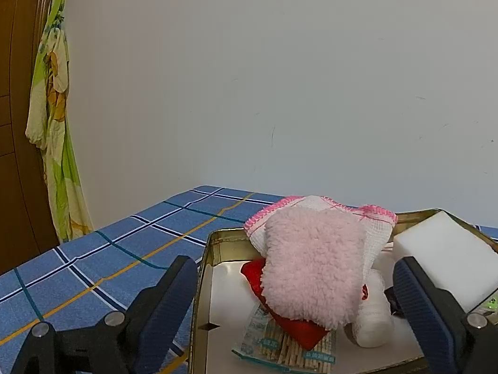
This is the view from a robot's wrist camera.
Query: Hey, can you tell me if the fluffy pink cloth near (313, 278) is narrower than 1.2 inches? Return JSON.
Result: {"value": false}
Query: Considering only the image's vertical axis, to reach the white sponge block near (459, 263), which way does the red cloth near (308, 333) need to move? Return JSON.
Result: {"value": "up"}
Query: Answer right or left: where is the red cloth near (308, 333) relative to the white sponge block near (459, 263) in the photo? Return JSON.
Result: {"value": "left"}
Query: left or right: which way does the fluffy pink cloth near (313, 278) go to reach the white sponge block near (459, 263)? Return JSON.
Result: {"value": "right"}
